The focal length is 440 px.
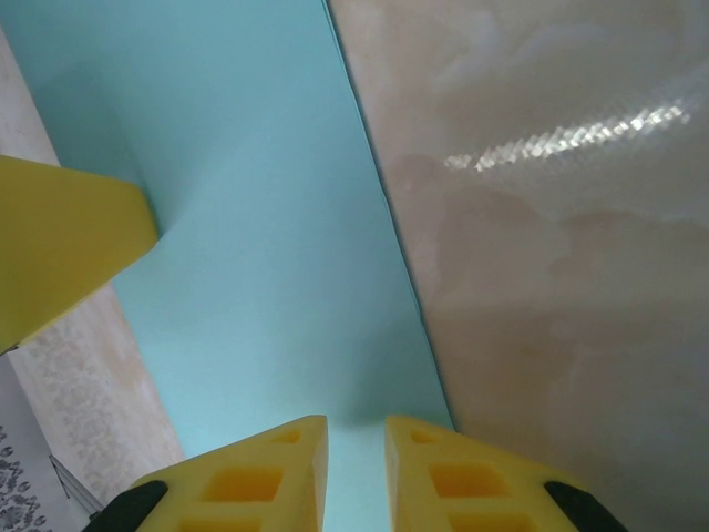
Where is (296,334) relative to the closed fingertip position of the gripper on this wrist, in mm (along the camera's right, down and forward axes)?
(-15, -20, 11)

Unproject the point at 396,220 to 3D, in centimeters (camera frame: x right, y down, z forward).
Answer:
(0.8, -1.0, 8.5)

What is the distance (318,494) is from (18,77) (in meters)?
0.229

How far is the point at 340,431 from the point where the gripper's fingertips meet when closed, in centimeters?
1.7

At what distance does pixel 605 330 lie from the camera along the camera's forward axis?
66 millimetres

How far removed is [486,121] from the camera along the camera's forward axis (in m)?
0.067

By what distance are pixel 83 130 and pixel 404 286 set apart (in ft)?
0.340

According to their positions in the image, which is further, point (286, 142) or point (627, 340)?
point (286, 142)

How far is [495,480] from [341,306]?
4.5 centimetres

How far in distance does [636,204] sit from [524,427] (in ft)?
0.148

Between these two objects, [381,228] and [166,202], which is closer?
[381,228]

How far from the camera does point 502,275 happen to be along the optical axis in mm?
74

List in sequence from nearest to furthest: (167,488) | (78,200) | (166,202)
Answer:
(167,488) < (78,200) < (166,202)

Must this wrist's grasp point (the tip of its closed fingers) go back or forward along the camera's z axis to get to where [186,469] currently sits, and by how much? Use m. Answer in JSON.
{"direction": "back", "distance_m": 0.026}

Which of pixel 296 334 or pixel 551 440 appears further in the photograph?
pixel 296 334

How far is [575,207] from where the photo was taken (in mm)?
63

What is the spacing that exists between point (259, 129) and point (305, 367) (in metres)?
0.056

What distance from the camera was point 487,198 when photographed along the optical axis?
7.1 cm

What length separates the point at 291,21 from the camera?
8.1 centimetres

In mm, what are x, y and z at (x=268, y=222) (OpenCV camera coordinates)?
(-19, -11, 98)

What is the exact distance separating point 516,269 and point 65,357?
36.0 cm

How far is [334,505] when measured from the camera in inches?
4.75

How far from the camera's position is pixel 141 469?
283 mm

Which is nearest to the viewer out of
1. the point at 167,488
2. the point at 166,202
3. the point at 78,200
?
the point at 167,488

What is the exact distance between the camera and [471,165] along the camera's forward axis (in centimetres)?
7.1

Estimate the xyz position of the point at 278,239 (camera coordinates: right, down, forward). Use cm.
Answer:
(-1.7, -0.7, 9.8)

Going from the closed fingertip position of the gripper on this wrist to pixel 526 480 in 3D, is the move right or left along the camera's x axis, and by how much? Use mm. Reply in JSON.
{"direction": "right", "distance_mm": 24}
